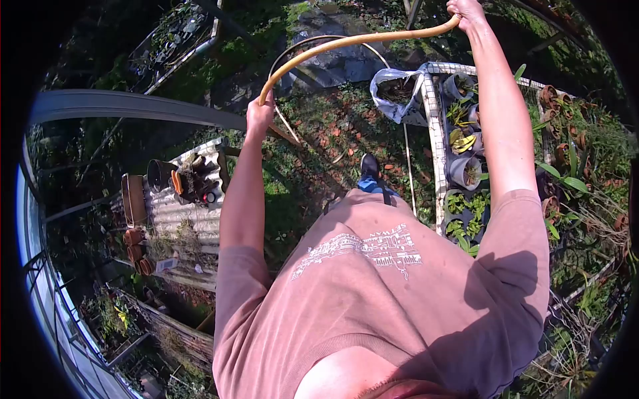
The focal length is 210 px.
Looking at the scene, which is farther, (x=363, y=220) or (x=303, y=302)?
(x=363, y=220)

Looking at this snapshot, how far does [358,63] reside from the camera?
1135 millimetres

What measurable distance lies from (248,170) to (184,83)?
1967 millimetres

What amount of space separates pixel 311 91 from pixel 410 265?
1355mm

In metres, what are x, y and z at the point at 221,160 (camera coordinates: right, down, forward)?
(-0.572, -0.229, 0.945)

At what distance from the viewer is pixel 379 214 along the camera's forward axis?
418mm

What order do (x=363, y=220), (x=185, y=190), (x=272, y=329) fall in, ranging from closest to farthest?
1. (x=272, y=329)
2. (x=363, y=220)
3. (x=185, y=190)

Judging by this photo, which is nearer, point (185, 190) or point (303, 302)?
point (303, 302)

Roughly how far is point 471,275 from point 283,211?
1.423m

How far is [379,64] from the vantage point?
3.662 feet

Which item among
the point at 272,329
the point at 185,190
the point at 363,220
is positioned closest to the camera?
the point at 272,329

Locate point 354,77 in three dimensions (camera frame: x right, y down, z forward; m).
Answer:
(0.154, -0.847, 1.175)

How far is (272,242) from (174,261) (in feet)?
2.648

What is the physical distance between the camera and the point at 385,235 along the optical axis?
0.348m

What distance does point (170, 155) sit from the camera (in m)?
1.584

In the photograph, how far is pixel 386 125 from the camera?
125.9 centimetres

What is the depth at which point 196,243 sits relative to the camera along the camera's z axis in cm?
102.9

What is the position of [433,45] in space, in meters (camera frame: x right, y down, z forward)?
(0.733, -1.136, 0.993)

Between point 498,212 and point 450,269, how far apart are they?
9.9 centimetres

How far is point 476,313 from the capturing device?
14.6cm

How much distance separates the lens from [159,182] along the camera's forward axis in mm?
864

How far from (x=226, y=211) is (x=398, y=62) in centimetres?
137.9
